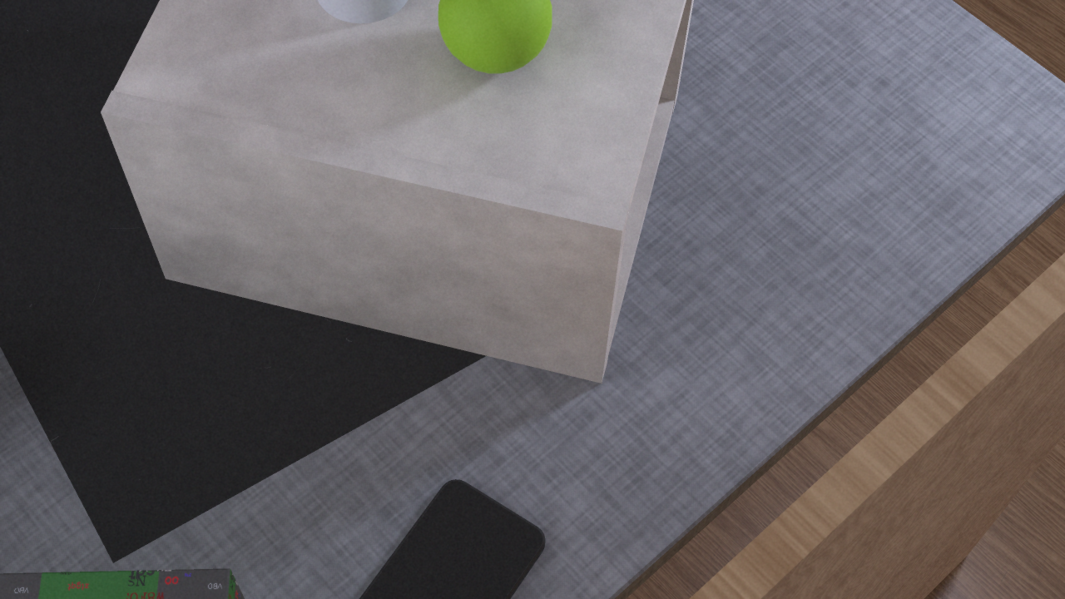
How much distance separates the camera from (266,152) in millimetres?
833

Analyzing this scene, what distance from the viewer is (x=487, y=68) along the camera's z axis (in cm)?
83.6

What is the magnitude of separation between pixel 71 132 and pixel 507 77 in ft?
1.261

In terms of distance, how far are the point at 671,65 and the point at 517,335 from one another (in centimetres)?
24.1

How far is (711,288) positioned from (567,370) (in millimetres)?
124

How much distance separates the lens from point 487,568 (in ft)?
2.940

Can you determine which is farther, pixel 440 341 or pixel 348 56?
pixel 440 341

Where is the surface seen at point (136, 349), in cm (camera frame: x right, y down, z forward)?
(-26.8, 3.3, 97.7)

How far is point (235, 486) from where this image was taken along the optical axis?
0.929 metres

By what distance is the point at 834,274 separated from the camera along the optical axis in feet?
3.340

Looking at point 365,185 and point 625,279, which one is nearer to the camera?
point 365,185

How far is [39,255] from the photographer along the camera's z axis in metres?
1.012

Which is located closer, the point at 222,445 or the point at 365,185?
the point at 365,185

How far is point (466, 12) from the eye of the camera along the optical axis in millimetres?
816

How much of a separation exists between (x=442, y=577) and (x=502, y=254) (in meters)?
0.205

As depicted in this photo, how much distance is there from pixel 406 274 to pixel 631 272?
0.595 feet

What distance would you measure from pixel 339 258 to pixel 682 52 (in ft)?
0.963

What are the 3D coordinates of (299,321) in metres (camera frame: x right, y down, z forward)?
(-0.159, 0.015, 0.990)

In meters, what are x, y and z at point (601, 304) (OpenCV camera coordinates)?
(0.042, 0.003, 0.882)

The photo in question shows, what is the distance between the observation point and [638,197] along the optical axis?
1.027 meters

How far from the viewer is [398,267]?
907 mm
